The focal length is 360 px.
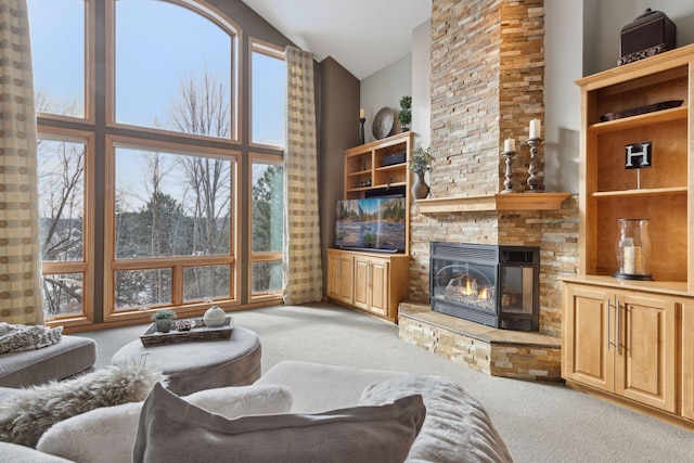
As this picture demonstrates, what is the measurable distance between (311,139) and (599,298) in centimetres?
413

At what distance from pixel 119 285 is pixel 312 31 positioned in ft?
13.5

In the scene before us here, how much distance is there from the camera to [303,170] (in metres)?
5.33

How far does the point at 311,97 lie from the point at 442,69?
2176 mm

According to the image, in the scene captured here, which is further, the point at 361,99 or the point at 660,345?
the point at 361,99

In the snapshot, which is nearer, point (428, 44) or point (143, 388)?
point (143, 388)

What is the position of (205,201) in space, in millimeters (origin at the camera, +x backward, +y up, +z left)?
(-4789, 403, 1876)

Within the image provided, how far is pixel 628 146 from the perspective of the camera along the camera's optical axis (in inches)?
103

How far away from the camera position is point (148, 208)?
4.40m

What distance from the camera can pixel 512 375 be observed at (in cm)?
283

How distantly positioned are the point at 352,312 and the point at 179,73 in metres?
3.85

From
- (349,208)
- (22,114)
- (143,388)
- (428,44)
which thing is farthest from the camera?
(349,208)

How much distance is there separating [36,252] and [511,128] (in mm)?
4694

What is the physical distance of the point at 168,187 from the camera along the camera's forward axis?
453 cm

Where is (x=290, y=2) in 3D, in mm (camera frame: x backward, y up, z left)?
(-4633, 2934, 730)

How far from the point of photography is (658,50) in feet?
7.99

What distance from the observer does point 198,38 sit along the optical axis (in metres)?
4.76

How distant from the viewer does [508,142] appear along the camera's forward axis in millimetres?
3078

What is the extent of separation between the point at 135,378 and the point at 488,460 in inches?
35.5

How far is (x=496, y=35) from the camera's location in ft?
10.8

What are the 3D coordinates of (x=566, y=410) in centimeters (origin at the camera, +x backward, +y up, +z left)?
(-232, -115, -141)

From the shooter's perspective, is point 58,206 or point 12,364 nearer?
point 12,364

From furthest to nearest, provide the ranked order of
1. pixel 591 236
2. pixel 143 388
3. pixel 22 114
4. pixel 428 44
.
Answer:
pixel 428 44, pixel 22 114, pixel 591 236, pixel 143 388
